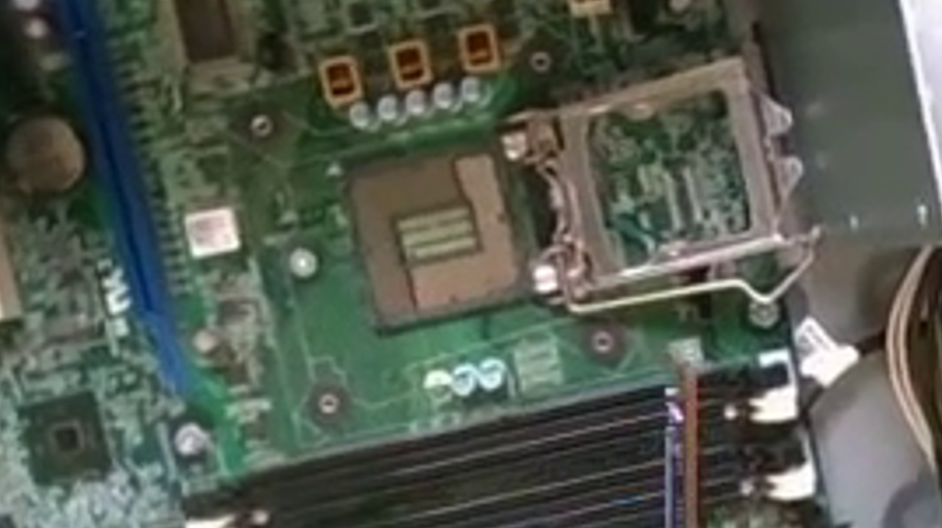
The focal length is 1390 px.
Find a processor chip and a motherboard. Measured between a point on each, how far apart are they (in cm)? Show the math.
Processor chip: pixel (435, 243), depth ≈ 36.4 cm
Motherboard: pixel (306, 190), depth ≈ 36.4 cm
Offset in the image plane ≈ 3.7 cm
Depth offset = 36.4 - 36.4 = 0.0 cm
Total distance = √(offset in the image plane² + depth offset²) = √(3.7² + 0.0²) = 3.7 cm
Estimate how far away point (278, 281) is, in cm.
36.7
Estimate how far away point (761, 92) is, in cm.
33.5
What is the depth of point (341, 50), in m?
0.36
